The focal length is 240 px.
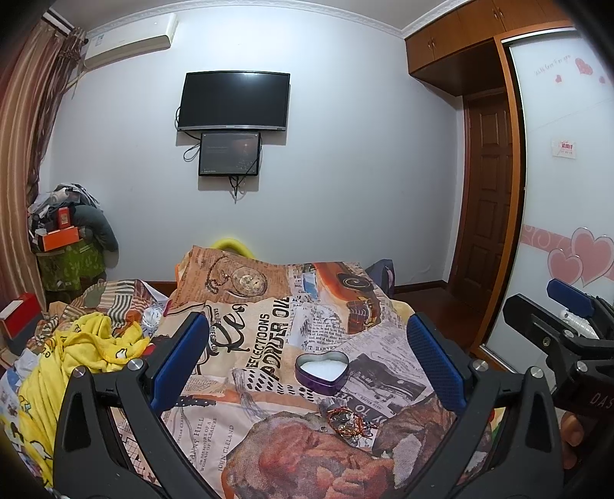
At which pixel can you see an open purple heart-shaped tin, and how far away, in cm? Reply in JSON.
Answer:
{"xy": [322, 373], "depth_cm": 37.6}

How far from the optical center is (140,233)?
136.3cm

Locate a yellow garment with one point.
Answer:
(88,345)

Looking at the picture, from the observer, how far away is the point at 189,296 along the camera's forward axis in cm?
67.2

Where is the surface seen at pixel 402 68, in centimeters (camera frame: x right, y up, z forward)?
(83.1, 157.2, 149.7)

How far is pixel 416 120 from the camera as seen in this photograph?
165.9 cm

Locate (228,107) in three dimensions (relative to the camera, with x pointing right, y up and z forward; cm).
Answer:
(-50.4, 89.7, 125.7)

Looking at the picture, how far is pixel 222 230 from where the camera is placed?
60.11 inches

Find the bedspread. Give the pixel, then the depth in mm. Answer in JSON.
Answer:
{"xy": [268, 329], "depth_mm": 516}

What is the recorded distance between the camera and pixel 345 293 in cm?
85.0

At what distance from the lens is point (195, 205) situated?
143.4 centimetres

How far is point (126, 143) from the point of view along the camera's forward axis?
3.819 feet

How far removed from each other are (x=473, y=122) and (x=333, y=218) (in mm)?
1694

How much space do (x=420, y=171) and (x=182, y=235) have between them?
1.95m

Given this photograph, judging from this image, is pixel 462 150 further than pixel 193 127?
Yes

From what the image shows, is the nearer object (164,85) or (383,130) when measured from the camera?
(164,85)

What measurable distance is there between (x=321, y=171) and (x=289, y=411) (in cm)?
152.9

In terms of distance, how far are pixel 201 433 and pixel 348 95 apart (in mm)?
1926

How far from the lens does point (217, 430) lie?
227 mm

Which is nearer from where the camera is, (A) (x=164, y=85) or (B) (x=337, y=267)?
(B) (x=337, y=267)
